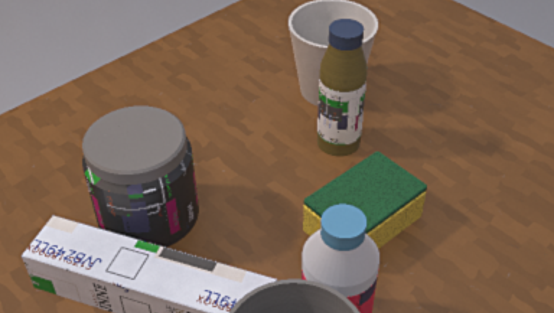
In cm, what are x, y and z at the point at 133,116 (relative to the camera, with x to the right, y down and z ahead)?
(-11.7, -3.3, 58.9)

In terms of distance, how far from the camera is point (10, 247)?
2.009 ft

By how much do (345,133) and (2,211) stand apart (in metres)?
0.316

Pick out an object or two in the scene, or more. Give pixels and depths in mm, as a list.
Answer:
- sponge (374, 195): 598 mm
- jar (142, 175): 545 mm
- box (137, 279): 535 mm

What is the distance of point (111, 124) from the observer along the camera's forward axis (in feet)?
1.906

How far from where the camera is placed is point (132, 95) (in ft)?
2.494

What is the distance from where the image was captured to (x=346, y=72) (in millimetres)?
625

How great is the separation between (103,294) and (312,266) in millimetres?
171

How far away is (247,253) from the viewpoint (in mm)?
606

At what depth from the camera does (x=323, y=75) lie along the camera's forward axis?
63.8 cm

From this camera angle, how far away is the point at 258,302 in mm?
466

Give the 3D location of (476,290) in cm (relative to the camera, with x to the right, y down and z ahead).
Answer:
(16.0, 10.8, 57.6)

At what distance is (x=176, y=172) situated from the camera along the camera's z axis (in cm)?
56.6
